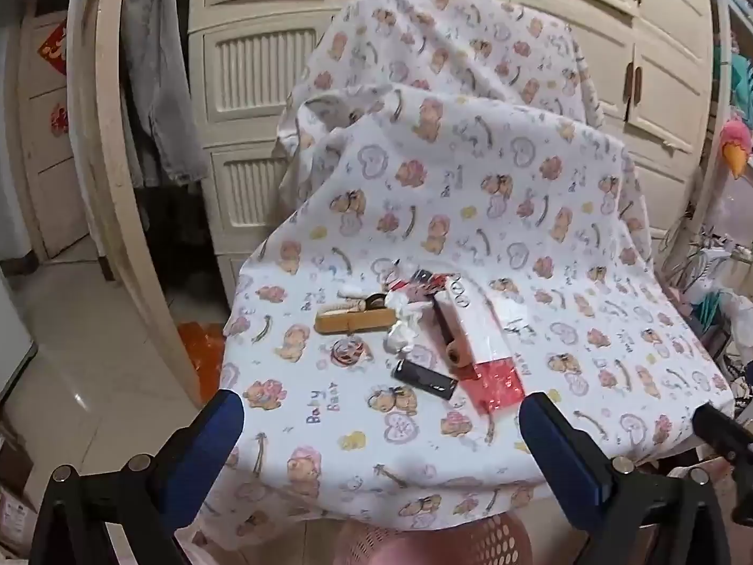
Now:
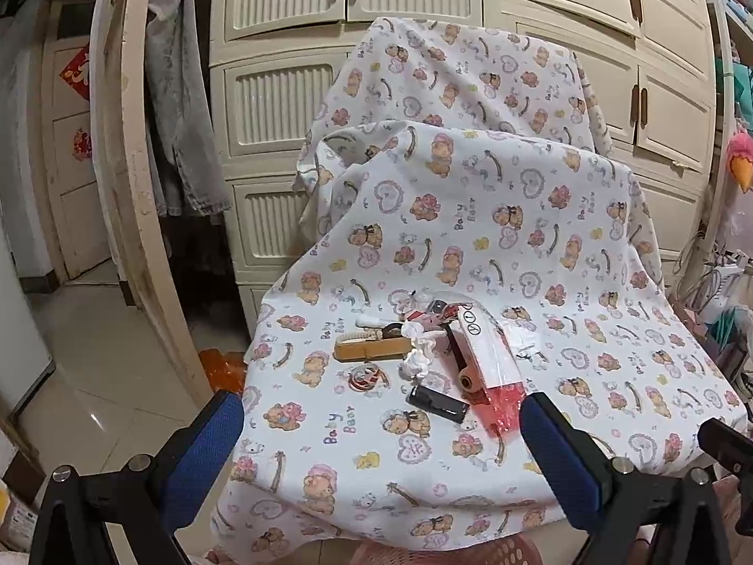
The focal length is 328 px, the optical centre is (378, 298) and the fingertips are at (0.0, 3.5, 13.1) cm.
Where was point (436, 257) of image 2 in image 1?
[421, 225]
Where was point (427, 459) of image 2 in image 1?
[415, 439]
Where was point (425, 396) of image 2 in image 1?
[412, 371]
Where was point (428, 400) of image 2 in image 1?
[415, 376]
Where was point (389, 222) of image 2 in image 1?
[372, 188]
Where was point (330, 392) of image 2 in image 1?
[312, 367]
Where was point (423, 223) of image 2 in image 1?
[408, 190]
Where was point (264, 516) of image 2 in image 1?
[248, 499]
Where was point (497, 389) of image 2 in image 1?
[486, 365]
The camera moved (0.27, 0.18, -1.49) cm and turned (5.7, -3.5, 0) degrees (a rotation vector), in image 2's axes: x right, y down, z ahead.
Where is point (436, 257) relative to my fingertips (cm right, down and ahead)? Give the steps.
In image 1: (421, 225)
Lens distortion: small
Without the rotation = (421, 225) rotated by (-5.7, 3.5, 0) degrees = (441, 258)
Shift in x = 441 − 436 = 5 px, too small to triangulate
Estimated depth ≈ 37.8 cm
Right of the camera = (x − centre x) × depth / focal length = (436 − 378) × 37.8 / 328 = 6.7 cm
Down from the camera = (y − centre y) × depth / focal length = (257 − 298) × 37.8 / 328 = -4.7 cm
Offset = (right, down, depth) − fingertips = (6.7, -4.7, 37.8) − (0.0, 3.5, 13.1) = (6.7, -8.2, 24.7) cm
Would closing now pinch that exact spot? no
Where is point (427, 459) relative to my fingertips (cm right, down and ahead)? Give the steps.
In image 1: (415, 439)
Lens distortion: too large to triangulate
Estimated depth ≈ 21.4 cm
Right of the camera ≈ 3.5 cm
Down from the camera ≈ 11.6 cm
Offset = (right, down, depth) − fingertips = (3.5, 11.6, 21.4) − (0.0, 3.5, 13.1) = (3.5, 8.1, 8.3) cm
Would closing now pinch that exact spot? no
